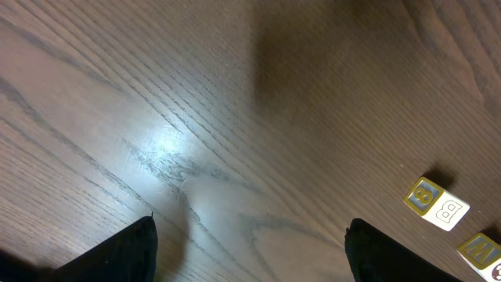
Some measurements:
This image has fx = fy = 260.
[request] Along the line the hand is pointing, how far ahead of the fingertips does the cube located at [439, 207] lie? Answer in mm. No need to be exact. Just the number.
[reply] 94
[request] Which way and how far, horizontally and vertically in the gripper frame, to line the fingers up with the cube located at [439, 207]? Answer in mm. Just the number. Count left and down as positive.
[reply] -156, 69
